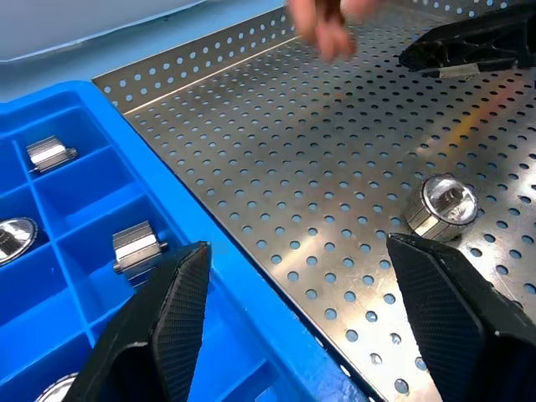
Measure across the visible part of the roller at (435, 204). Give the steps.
Actual size ≈ 3.7 cm
Edges: (420, 189), (462, 231)
Apparent size = √((462 − 420)² + (231 − 189)²) = 59 px
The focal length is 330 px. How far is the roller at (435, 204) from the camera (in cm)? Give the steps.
Depth = focal length × actual size / apparent size = 330 × 3.7 / 59 = 20.7 cm
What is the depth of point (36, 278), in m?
0.18
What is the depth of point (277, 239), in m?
0.24
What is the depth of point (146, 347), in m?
0.06
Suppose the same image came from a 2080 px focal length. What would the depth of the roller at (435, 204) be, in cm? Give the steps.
Depth = focal length × actual size / apparent size = 2080 × 3.7 / 59 = 130.4 cm
